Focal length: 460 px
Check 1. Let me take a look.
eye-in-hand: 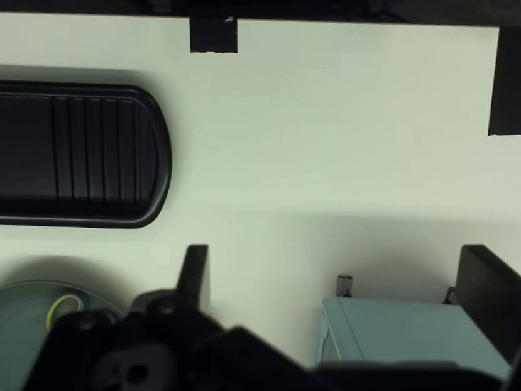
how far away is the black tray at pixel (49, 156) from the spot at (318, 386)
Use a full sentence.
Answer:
The direct distance between the spot at (318, 386) and the black tray at pixel (49, 156) works out to 49.3 centimetres.
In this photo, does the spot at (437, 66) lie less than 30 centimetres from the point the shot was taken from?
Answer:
No
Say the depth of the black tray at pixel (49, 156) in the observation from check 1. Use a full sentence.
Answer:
The photo places the black tray at pixel (49, 156) in the observation from check 1 at a depth of 50.1 centimetres.
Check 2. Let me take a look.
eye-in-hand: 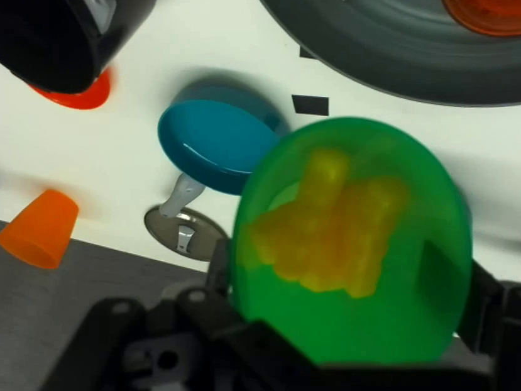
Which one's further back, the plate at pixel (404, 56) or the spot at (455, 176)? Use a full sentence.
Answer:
Comparing the plate at pixel (404, 56) with the spot at (455, 176), the object at greater depth is the spot at (455, 176).
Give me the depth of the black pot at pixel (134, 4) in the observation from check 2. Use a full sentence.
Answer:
The photo places the black pot at pixel (134, 4) in the observation from check 2 at a depth of 27.6 centimetres.
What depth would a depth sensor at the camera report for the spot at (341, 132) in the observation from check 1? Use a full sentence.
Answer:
The spot at (341, 132) in the observation from check 1 appears at a camera distance of 50.8 centimetres.
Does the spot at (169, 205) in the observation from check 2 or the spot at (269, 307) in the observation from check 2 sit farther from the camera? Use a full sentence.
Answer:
Comparing the spot at (169, 205) in the observation from check 2 with the spot at (269, 307) in the observation from check 2, the object at greater depth is the spot at (169, 205) in the observation from check 2.
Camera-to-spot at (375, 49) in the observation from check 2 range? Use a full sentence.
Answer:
The distance from the camera to the spot at (375, 49) in the observation from check 2 comes out to 27.9 centimetres.
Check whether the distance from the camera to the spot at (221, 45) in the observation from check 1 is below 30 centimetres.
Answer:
No
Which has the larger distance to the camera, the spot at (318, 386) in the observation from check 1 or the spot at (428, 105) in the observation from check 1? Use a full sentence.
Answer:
Of the spot at (318, 386) in the observation from check 1 and the spot at (428, 105) in the observation from check 1, the camera is farther from the spot at (428, 105) in the observation from check 1.
